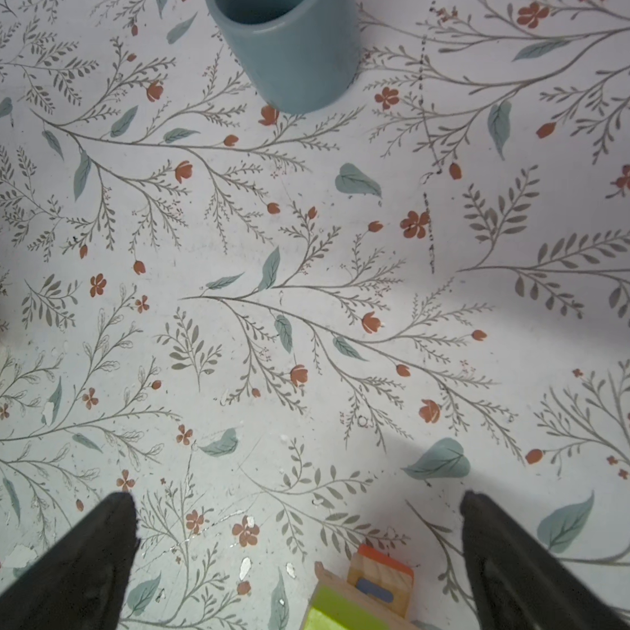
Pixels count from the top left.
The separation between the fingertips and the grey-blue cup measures 7.8 in.
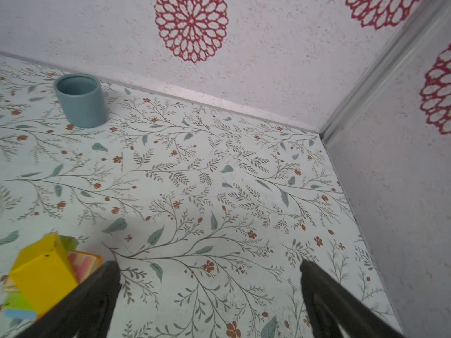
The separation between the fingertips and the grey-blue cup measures 17.1 in.
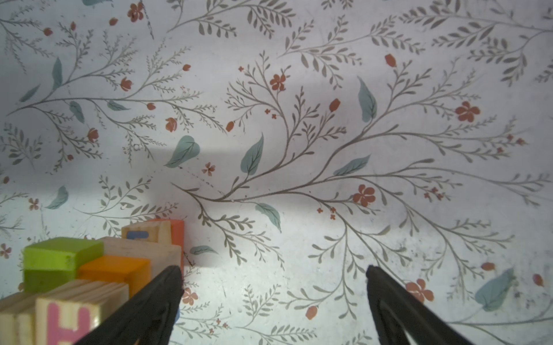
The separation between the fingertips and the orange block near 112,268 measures 3.0 in.
